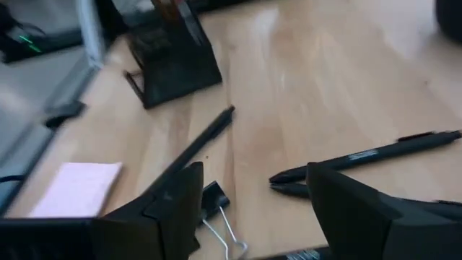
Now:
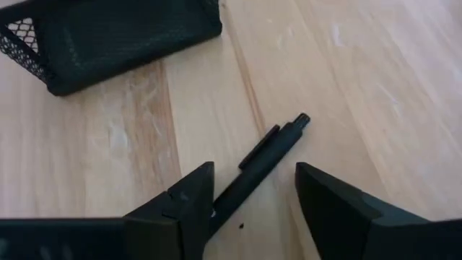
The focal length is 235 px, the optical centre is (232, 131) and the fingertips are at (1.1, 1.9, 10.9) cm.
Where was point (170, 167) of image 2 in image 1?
[183, 136]
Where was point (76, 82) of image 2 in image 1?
[154, 103]
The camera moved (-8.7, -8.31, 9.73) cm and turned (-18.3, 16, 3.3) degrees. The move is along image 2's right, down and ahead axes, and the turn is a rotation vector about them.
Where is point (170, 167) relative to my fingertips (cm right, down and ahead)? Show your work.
In image 1: (183, 136)
Lens distortion: small
With the camera's turn undone = (183, 136) rotated by (18.3, -16, -3.3) degrees = (101, 60)
Disparity in y = 60 − 167 = -107 px
Pixels from centre = 60 − 131 = -71 px
Depth = (focal length × move down − pixels from centre × move ahead) / disparity = (235 × (-8.31) − (-71) × 9.73) / (-107) = (-1952.85 − (-690.83)) / (-107) = -1262.02 / (-107) = 11.8 cm
Right of the camera = (x − centre x) × depth / focal length = (170 − 232) × 11.8 / 235 = -3.1 cm
Down from the camera = (y − centre y) × depth / focal length = (167 − 131) × 11.8 / 235 = 1.8 cm
Offset = (right, down, depth) − fingertips = (-3.1, 1.8, 11.8) − (1.1, 1.9, 10.9) = (-4.2, -0.1, 0.9) cm
Is that point where the fingertips would close? maybe
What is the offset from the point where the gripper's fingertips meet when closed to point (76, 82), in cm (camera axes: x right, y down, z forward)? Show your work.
In image 1: (154, 103)
Lens distortion: small
With the camera's turn undone = (154, 103) rotated by (18.3, -16, -3.3) degrees = (53, 17)
Disparity in y = 17 − 82 = -65 px
Pixels from centre = 17 − 131 = -114 px
Depth = (focal length × move down − pixels from centre × move ahead) / disparity = (235 × (-8.31) − (-114) × 9.73) / (-65) = (-1952.85 − (-1109.22)) / (-65) = -843.63 / (-65) = 13.0 cm
Right of the camera = (x − centre x) × depth / focal length = (76 − 232) × 13.0 / 235 = -8.6 cm
Down from the camera = (y − centre y) × depth / focal length = (82 − 131) × 13.0 / 235 = -2.7 cm
Offset = (right, down, depth) − fingertips = (-8.6, -2.7, 13.0) − (1.1, 1.9, 10.9) = (-9.7, -4.6, 2.1) cm
Is that point where the fingertips would close? no
